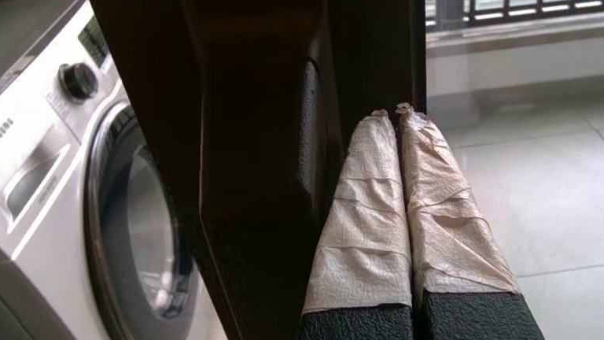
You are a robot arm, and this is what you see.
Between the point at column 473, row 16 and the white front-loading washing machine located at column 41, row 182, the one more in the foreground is the white front-loading washing machine located at column 41, row 182.
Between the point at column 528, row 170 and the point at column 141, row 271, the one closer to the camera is the point at column 141, row 271.
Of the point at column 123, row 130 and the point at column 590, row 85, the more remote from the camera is the point at column 590, row 85.
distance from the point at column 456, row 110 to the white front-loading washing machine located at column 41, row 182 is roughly 1.57 m
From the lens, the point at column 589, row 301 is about 1.24 m away.
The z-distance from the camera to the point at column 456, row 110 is 1.90 m.
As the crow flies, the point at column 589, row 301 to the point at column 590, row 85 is 1.01 m.
